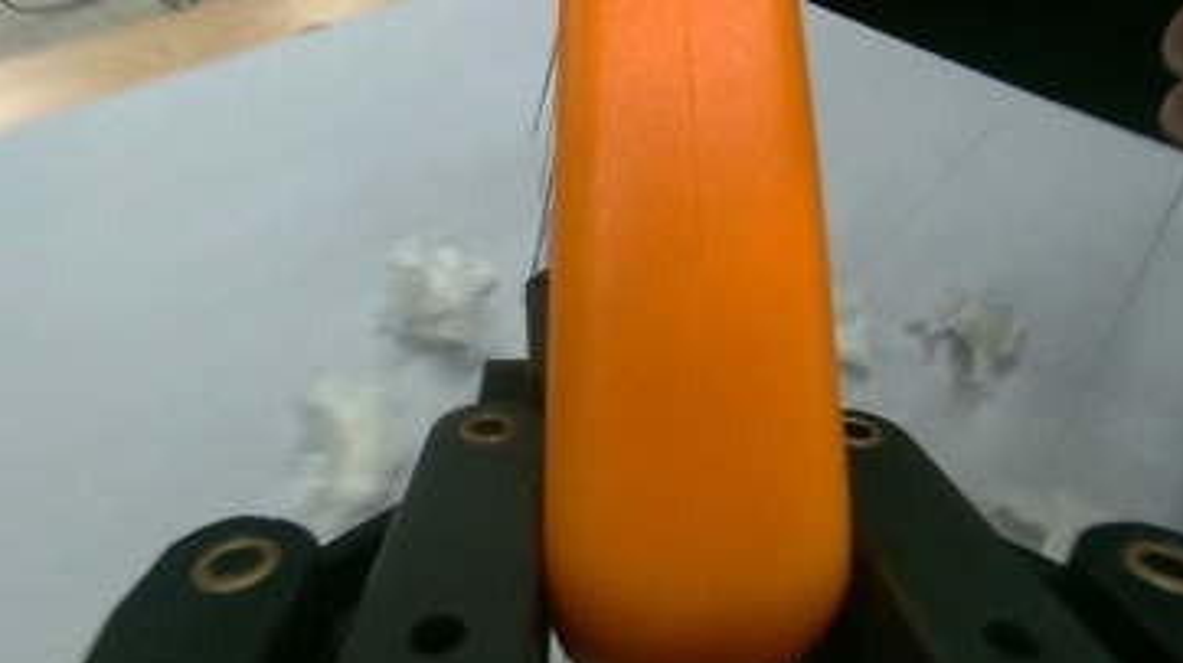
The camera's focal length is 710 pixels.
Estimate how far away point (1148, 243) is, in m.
0.330
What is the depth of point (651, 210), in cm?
7.4
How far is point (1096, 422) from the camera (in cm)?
25.2
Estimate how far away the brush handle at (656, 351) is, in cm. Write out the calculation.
Real size ~ 2.9 cm
Opposite edges: (550, 351), (834, 351)
Size in the image = 834 - 550 = 284 px
Distance from the camera = focal length * real size / size in the image = 710 * 2.9 / 284 = 7.2 cm
